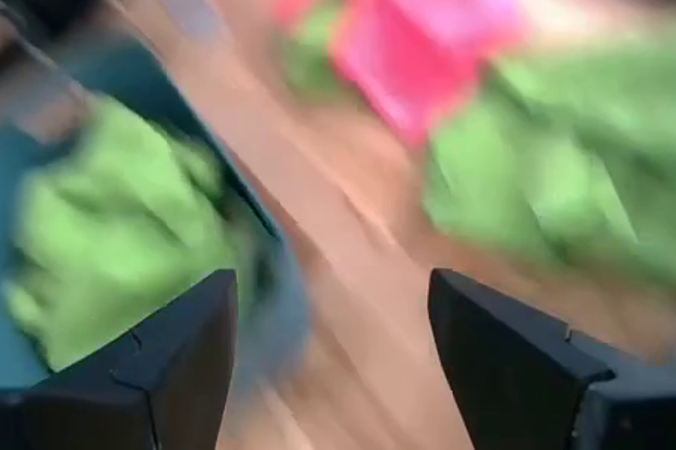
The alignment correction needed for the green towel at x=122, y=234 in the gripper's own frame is 0.122 m left and 0.071 m down.
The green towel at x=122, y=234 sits 0.234 m from the gripper's fingertips.
